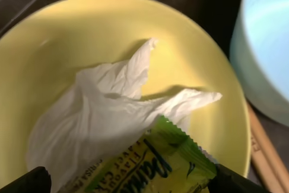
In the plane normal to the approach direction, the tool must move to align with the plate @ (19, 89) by 85 millimeters left and 18 millimeters up.
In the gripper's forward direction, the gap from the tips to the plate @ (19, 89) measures 72 millimeters.
